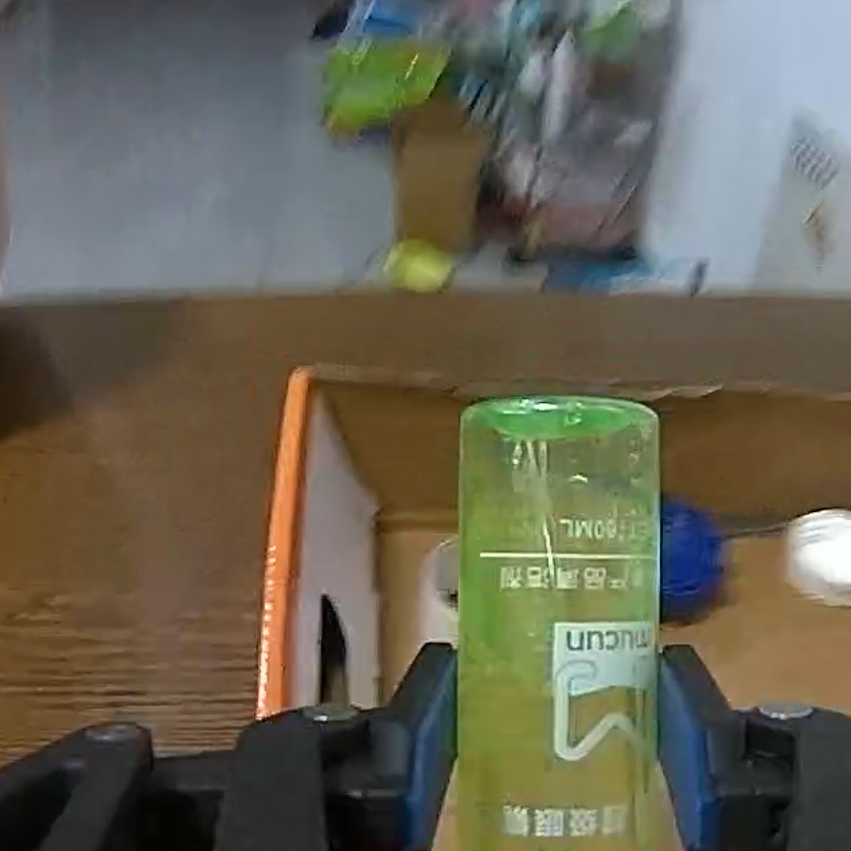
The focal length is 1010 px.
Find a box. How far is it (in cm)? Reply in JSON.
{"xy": [442, 152], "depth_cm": 202.3}
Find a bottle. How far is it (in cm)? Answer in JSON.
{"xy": [554, 686], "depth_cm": 13.5}
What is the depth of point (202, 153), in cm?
250.3
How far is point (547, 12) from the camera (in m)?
1.970
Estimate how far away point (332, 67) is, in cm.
255.2
